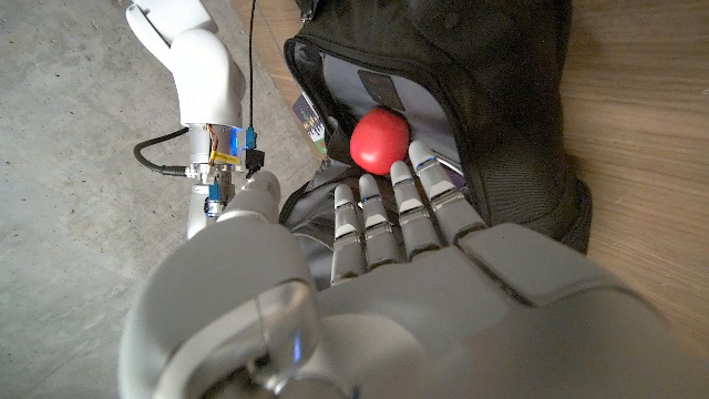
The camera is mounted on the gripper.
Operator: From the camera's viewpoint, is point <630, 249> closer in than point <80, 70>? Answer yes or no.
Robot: Yes.
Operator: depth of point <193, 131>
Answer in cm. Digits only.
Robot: 31
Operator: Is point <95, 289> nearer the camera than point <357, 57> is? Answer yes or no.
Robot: No.
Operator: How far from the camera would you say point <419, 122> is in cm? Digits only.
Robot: 28
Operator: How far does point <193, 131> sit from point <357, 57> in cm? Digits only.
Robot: 23
